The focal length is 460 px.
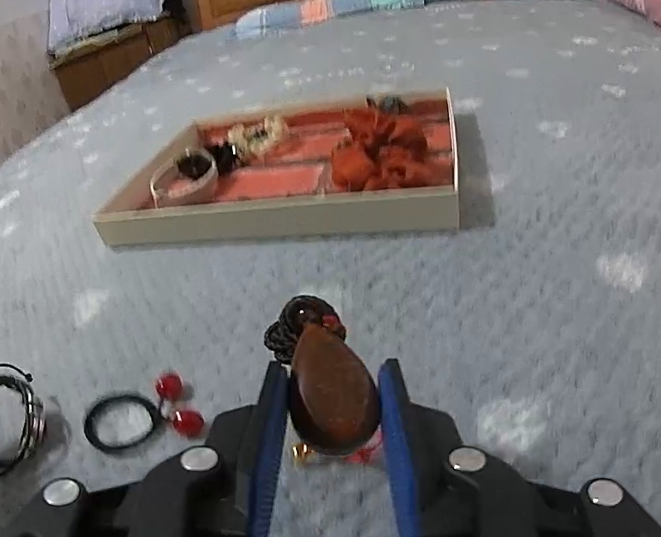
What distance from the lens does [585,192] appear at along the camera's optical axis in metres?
0.326

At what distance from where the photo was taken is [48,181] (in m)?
0.653

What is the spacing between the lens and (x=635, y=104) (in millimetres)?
442

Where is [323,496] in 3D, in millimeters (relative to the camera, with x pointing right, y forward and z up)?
(-3, 188, -101)

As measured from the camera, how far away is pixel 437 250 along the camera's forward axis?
0.315m

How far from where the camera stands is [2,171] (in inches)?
33.10

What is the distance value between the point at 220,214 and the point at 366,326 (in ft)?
0.520

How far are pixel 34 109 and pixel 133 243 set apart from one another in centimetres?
191.7

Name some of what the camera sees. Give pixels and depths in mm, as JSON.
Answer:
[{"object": "brown oval pendant", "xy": [333, 398], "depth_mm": 115}, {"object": "beige jewelry tray", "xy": [285, 222], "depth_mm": 353}, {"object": "orange scrunchie", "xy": [378, 150], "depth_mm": 376}]

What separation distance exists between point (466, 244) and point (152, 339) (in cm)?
22.7

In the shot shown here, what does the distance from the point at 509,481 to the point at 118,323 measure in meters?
0.316

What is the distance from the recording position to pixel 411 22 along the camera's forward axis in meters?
1.108

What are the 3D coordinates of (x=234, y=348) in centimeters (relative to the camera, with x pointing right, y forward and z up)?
(-5.9, 27.9, -5.0)

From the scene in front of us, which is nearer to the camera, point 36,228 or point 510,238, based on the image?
point 510,238

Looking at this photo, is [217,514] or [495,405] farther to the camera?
[495,405]

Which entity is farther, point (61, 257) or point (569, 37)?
point (569, 37)

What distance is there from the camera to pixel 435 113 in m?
0.502

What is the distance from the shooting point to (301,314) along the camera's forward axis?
15.1 centimetres
